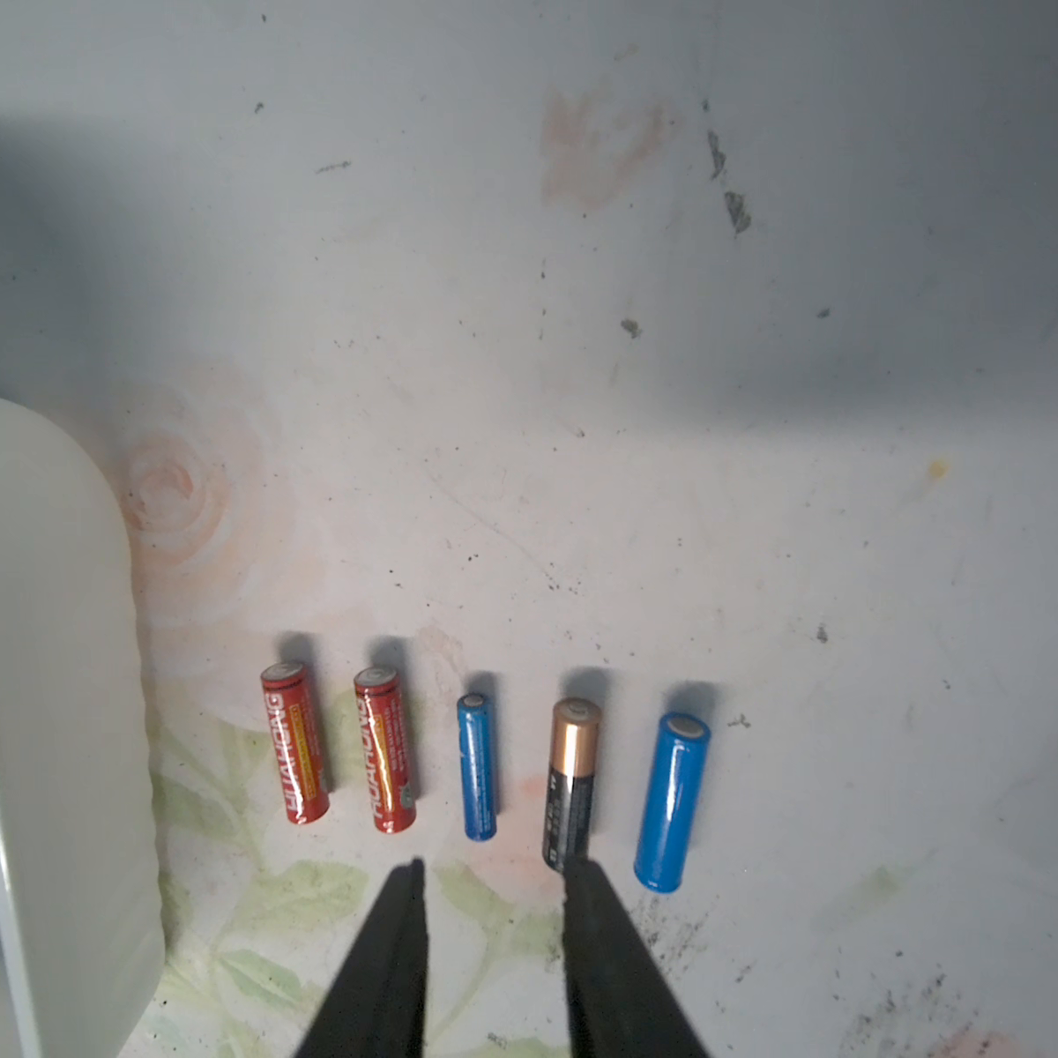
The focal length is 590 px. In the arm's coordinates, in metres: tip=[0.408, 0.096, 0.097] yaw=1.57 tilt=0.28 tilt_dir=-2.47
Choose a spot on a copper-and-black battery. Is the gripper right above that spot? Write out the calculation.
Copper-and-black battery: pixel (575, 777)
Where the gripper would land: (527, 651)
Offset right in the picture: about 0.015 m
Offset up in the picture: about -0.030 m
Picture right, in the arm's axes = (cos(yaw), sin(yaw)) = (cos(1.57), sin(1.57)) = (0.001, 1.000)
Picture up, in the arm's axes = (-sin(yaw), cos(yaw)) = (-1.000, 0.001)
Move = offset right * picture right + offset up * picture up = 0.015 * (0.001, 1.000) + (-0.030) * (-1.000, 0.001) = (0.030, 0.015) m
Target = tip + move = (0.408, 0.096) + (0.030, 0.015) = (0.438, 0.111) m
Length of the move = sqrt(0.030^2 + 0.015^2) = 0.034 m
Lined up (within 0.02 m)? 0.034 >= 0.02, so no
